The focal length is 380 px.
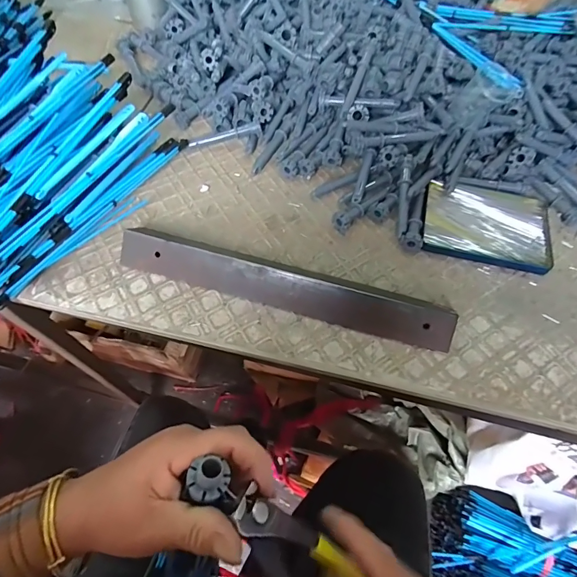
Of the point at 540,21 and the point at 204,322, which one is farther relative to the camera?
the point at 540,21

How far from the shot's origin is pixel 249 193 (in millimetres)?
429

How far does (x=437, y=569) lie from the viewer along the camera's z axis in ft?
2.645

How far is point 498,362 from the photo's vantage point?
13.24 inches

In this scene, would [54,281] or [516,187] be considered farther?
[516,187]

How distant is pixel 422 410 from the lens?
88.5 cm

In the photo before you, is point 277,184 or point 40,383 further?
point 40,383

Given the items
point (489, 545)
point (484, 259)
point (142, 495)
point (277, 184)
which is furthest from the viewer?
point (489, 545)

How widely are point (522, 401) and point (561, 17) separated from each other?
452 mm

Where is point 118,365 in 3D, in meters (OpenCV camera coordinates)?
(-0.484, 0.219, 1.088)

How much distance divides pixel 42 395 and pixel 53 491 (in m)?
0.954

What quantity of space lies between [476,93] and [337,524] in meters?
0.453

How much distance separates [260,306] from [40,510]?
0.213m

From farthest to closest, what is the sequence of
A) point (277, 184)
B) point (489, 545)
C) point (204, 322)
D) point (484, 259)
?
point (489, 545), point (277, 184), point (484, 259), point (204, 322)

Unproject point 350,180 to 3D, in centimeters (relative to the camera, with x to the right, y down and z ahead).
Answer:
(7.0, -12.1, 42.7)

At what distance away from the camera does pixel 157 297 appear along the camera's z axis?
36.1 centimetres

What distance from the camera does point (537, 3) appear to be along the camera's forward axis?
1.659 feet

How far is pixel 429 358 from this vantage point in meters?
0.337

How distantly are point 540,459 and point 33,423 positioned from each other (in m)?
1.179

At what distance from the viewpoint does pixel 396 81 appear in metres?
0.448

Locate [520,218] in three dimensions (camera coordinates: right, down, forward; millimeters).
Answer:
(252, -76, 416)

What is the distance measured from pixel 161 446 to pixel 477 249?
13.59 inches

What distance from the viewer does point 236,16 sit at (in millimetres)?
512
